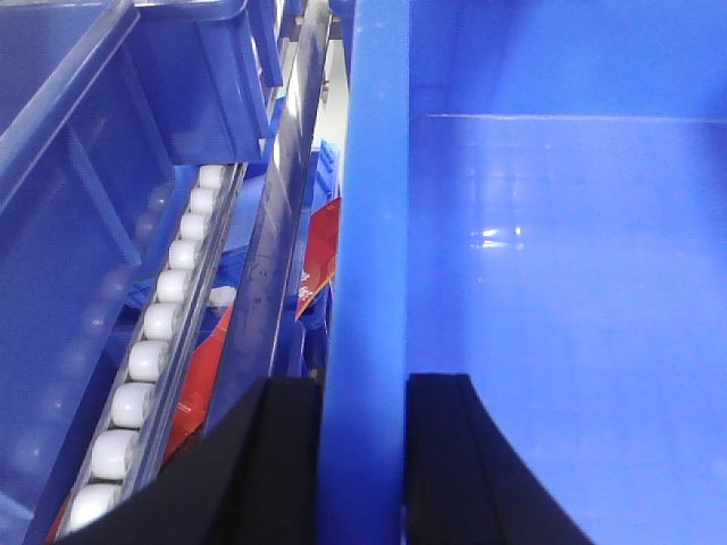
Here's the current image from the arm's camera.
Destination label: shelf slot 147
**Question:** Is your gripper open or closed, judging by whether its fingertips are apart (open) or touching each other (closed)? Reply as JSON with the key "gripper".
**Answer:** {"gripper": "open"}

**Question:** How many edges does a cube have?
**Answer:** A cube has 12 edges.

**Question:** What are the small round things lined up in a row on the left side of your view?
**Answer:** White rollers on a metal rail

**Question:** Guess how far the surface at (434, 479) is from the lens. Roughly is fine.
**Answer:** about 8 cm

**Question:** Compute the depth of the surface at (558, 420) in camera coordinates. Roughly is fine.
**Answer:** about 26 cm

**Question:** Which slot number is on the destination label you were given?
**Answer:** The destination label says slot 147.

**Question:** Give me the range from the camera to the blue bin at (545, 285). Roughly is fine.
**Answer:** about 29 cm

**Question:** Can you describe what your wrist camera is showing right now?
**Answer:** I see blue plastic bins on both sides, with the rim of one running up the middle of the view between my black gripper fingers. To the left is a metal rail lined with small white rollers, and some red material shows in the gaps below.

